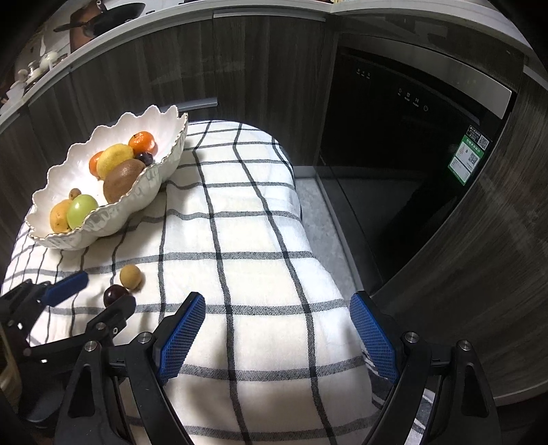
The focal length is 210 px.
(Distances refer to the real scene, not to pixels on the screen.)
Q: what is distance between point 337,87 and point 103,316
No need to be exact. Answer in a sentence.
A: Measured point to point, point 337,87 and point 103,316 are 772 millimetres apart.
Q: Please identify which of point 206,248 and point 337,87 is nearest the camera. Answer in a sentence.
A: Between point 206,248 and point 337,87, the lens is nearest to point 206,248.
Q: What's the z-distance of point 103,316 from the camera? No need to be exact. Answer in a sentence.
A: Relative to the camera, point 103,316 sits at a depth of 98 millimetres.
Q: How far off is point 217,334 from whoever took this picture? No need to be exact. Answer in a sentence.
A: The camera is separated from point 217,334 by 148 millimetres.
